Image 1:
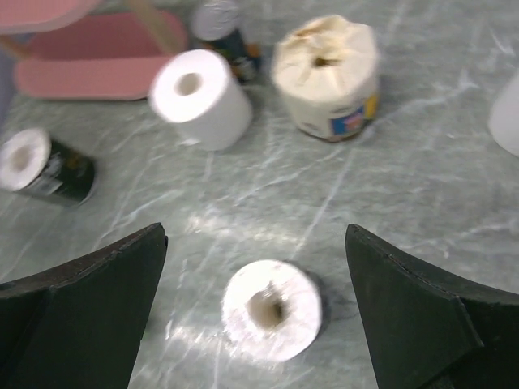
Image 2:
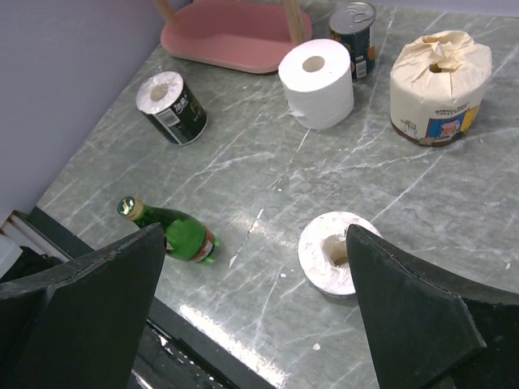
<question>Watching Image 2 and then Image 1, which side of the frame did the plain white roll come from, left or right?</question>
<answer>Right</answer>
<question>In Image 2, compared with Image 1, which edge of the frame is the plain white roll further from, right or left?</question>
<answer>Left</answer>
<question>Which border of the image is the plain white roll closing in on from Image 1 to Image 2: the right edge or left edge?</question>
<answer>Right edge</answer>
